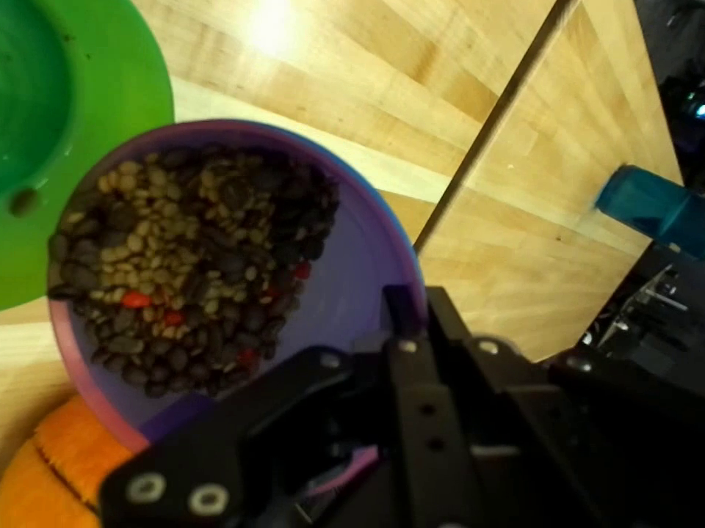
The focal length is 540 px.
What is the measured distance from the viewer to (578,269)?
1123 millimetres

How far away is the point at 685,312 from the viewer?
5.005 m

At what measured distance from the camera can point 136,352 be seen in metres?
0.173

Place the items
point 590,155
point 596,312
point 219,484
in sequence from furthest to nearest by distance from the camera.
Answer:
point 596,312 → point 590,155 → point 219,484

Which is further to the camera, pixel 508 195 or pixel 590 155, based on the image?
pixel 590 155

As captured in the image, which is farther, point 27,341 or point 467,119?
point 467,119

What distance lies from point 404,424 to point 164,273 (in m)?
0.109

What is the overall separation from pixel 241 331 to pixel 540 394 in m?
0.112

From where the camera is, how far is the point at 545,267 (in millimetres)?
919

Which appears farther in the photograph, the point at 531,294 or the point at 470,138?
the point at 531,294

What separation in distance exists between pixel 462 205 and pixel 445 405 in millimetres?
451

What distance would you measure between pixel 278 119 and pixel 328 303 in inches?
5.35

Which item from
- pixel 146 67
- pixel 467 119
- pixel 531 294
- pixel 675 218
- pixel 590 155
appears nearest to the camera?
pixel 146 67

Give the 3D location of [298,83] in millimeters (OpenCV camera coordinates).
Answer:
(-29, -96, 285)

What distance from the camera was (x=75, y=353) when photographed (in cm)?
16.1

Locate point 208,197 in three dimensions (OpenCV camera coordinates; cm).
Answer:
(-4.6, -2.1, 17.0)

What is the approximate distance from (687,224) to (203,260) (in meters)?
0.889

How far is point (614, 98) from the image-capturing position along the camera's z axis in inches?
26.67

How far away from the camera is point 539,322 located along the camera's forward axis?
1.158 meters

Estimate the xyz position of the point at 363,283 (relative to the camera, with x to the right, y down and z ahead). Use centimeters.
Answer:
(0.4, 0.7, 18.8)

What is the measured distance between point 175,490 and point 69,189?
164 mm

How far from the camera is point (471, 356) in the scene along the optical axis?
12.5 cm

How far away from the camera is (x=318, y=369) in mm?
114
